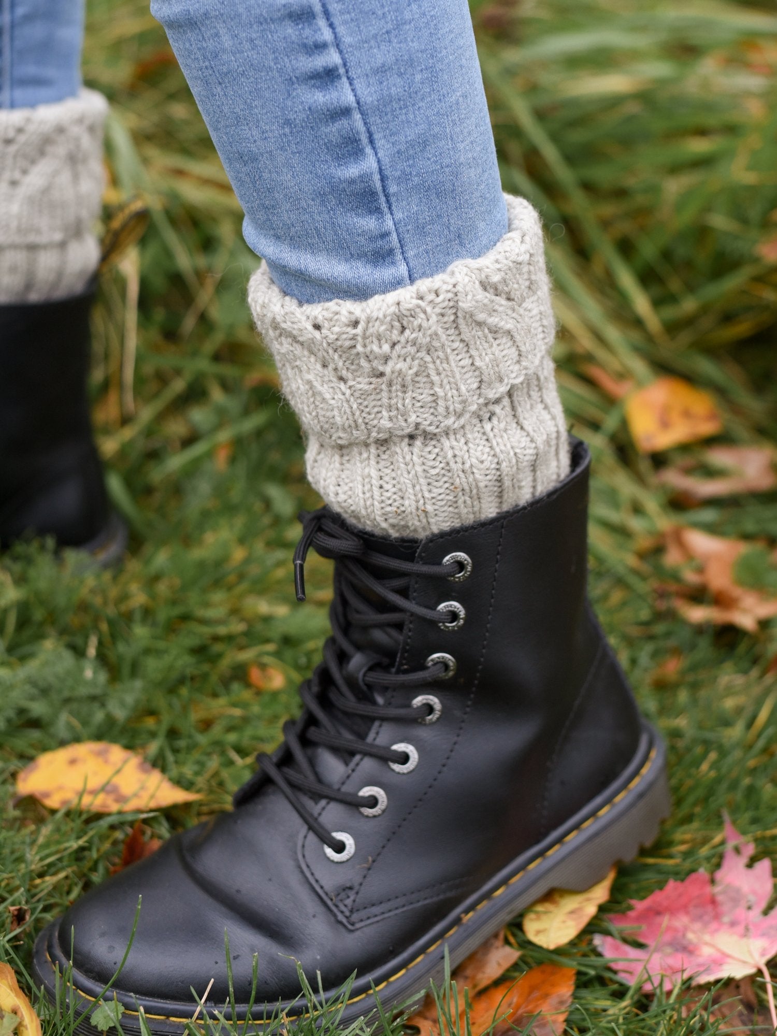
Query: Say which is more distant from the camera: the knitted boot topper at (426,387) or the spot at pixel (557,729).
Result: the spot at pixel (557,729)
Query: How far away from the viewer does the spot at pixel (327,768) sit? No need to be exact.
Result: 56 cm
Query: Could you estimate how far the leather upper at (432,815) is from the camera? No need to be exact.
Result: 56 cm
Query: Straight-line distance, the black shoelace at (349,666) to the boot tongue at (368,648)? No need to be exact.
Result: 1 cm
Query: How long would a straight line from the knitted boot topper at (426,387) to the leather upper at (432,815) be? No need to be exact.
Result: 17 cm
